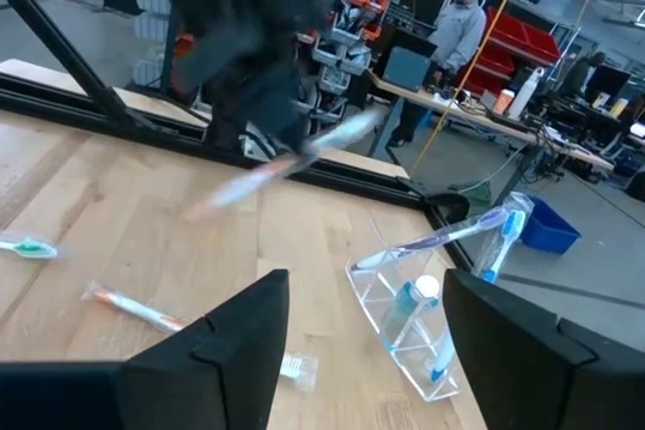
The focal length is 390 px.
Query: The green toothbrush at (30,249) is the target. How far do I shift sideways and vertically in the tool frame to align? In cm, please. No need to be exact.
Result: 27 centimeters to the left; 9 centimeters down
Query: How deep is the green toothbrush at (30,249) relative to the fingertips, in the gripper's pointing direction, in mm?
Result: about 202 millimeters
